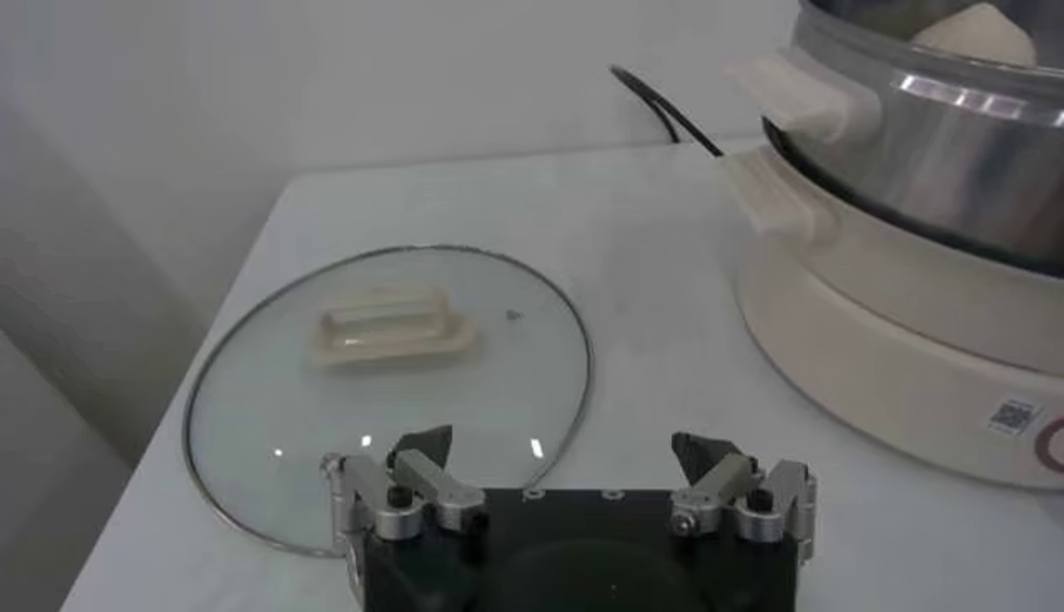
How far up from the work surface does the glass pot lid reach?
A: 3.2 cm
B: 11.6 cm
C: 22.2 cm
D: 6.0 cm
D: 6.0 cm
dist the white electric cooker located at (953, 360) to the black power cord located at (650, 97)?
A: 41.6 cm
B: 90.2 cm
A: 41.6 cm
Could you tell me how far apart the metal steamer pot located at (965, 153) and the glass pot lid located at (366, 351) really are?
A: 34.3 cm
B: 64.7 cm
A: 34.3 cm
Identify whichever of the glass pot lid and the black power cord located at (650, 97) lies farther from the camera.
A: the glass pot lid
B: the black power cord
B: the black power cord
